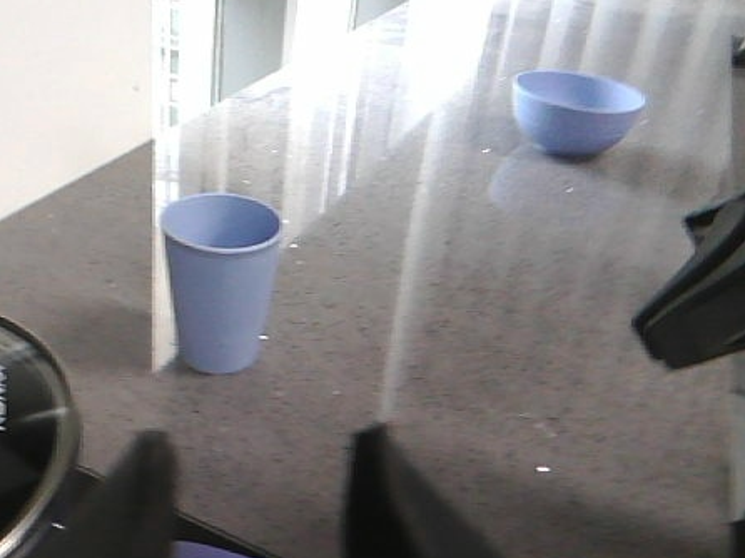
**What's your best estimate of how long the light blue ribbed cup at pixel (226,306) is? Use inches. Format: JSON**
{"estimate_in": 5}

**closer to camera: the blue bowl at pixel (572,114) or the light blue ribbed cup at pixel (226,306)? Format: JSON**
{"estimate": "light blue ribbed cup"}

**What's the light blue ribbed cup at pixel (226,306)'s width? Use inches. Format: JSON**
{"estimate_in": 3}

